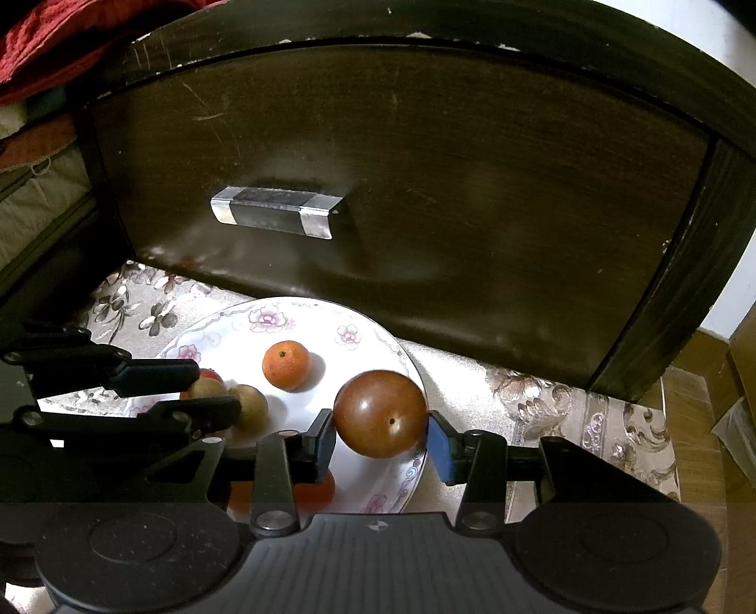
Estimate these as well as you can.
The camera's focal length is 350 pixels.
Question: What depth direction, closer to the camera or farther from it, takes the dark red-brown tomato located at (380,413) to the small orange located at (286,365)?
Answer: farther

Question: The floral cloth located at (567,405): which way does the dark red-brown tomato located at (380,413) have to move to get there, right or left?
Answer: right

Question: Please say whether the small orange located at (286,365) is narrow enough for gripper fingers that open to 50 millimeters. Answer yes or no.
Answer: Yes

